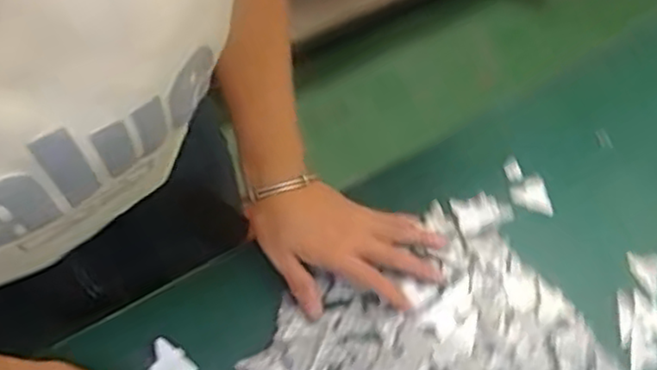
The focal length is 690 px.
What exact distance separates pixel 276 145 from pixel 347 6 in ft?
3.32

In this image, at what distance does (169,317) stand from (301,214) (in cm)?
12.7

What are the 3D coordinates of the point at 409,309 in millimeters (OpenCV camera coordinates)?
(65, 98, 543)

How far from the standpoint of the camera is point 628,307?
0.54 meters

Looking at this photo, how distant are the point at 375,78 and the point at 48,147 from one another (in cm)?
125.4

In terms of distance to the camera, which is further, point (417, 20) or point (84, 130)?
point (417, 20)

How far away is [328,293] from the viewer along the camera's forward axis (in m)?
0.56

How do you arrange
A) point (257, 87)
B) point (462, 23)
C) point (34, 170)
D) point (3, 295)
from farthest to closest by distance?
point (462, 23) → point (3, 295) → point (257, 87) → point (34, 170)

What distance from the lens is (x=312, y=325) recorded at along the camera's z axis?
53.9 cm

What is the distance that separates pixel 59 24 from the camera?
258mm

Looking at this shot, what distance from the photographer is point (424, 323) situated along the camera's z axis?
0.54 m

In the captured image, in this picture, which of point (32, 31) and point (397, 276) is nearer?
point (32, 31)

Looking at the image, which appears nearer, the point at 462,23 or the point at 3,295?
the point at 3,295

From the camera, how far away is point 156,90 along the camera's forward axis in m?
0.30

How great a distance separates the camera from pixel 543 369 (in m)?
0.52

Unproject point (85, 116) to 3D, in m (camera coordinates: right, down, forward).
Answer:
(-0.093, -0.027, 0.286)

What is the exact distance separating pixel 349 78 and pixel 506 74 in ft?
1.12

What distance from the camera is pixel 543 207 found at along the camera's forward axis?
1.882 feet

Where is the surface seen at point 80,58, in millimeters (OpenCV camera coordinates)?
(-90, -47, 270)

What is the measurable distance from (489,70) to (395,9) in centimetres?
23.8

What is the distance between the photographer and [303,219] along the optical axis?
53.7 cm

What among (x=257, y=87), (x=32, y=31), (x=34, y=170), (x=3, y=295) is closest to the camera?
(x=32, y=31)

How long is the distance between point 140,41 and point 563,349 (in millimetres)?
400
